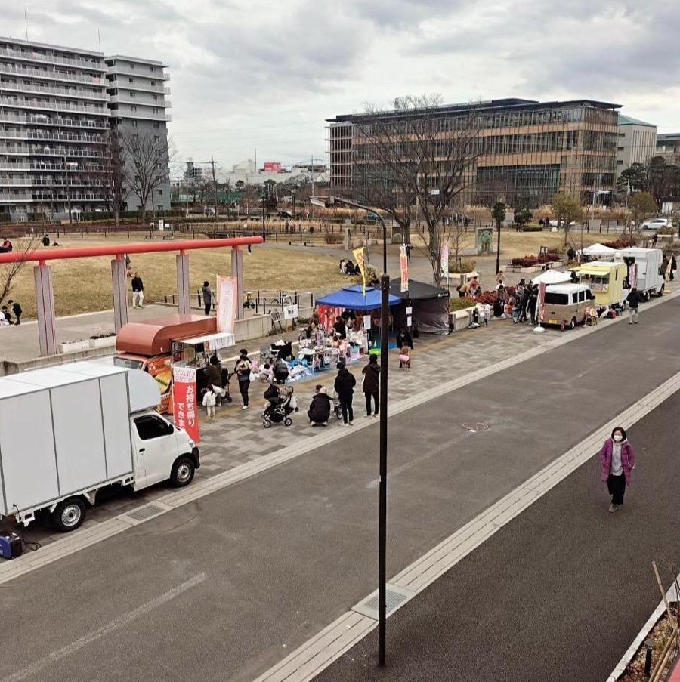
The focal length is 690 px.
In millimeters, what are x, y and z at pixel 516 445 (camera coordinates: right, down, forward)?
(4059, 2417, 15959)

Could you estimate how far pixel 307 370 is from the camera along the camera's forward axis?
22.5 meters

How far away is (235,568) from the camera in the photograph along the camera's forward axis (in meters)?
10.6

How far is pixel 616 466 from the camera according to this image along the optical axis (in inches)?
481

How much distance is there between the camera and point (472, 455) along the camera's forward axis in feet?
50.4

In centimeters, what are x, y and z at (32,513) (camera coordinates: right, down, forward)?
(-506, 284, 1127)

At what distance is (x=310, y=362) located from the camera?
75.2ft

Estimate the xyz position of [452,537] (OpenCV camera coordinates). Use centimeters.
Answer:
(187, 328, 1156)

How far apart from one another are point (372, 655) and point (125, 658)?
119 inches

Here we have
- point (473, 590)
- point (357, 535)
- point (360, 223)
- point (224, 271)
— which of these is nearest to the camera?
point (473, 590)

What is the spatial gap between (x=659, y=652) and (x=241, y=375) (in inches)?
505

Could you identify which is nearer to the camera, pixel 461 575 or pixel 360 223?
pixel 461 575

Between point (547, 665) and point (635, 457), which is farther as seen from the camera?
point (635, 457)

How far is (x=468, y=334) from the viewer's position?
96.9 ft

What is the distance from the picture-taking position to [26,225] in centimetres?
6584

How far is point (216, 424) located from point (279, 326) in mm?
11164

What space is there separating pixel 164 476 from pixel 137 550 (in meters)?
2.37

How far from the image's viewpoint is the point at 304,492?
1343 centimetres

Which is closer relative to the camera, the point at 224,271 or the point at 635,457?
the point at 635,457

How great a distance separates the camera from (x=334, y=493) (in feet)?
43.9

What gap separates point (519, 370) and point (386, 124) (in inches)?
1387

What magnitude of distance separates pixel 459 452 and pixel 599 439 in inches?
138

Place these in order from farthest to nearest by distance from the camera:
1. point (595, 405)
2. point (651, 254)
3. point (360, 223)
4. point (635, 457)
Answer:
1. point (360, 223)
2. point (651, 254)
3. point (595, 405)
4. point (635, 457)
